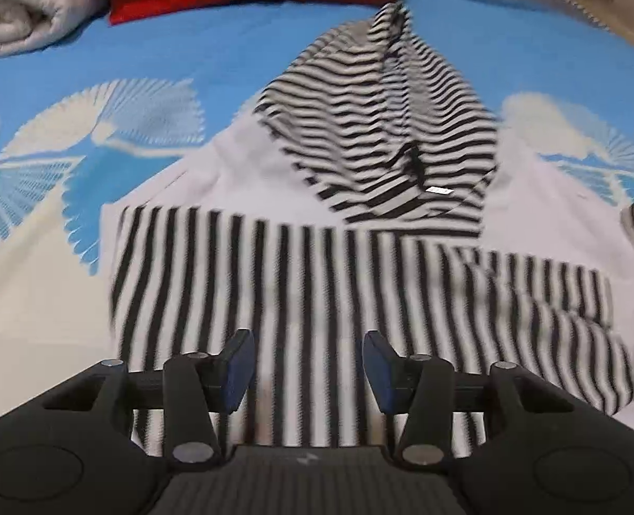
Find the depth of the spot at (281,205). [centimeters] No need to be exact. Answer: 30 cm
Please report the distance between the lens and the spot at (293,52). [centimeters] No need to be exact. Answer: 47 cm
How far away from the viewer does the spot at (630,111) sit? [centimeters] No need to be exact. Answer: 47 cm
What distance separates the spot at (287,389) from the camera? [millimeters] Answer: 216 mm
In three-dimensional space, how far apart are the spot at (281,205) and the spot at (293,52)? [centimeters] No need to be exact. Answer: 29 cm
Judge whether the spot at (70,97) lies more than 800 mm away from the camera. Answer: no
